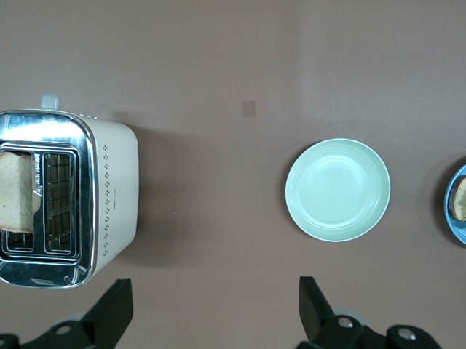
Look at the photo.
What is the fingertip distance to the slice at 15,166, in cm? 35.2
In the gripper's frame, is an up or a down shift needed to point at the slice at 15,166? up
